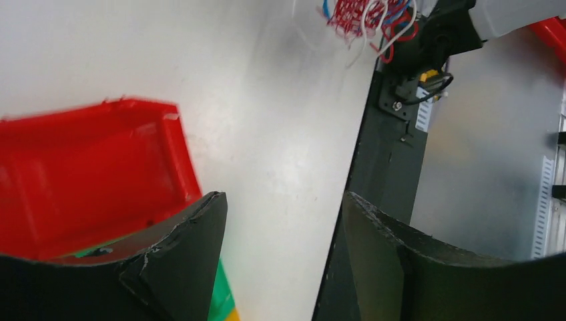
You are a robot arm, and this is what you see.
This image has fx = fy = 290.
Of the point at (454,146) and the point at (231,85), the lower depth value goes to the point at (231,85).
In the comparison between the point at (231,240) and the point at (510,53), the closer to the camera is the point at (231,240).
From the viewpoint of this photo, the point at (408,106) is 19 in away.
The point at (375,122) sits 18 in from the camera.
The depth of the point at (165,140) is 12 in.
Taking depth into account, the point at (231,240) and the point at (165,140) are 6 in apart.
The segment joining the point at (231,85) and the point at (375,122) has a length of 9 in.
